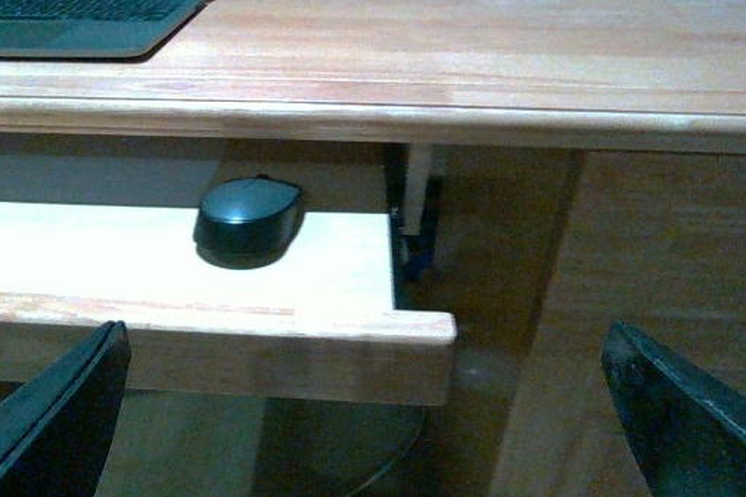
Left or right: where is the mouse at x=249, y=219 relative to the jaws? left
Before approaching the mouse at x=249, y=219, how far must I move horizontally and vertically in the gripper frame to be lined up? left 4.1 cm, then down 11.2 cm
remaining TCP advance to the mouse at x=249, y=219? approximately 22.4 cm
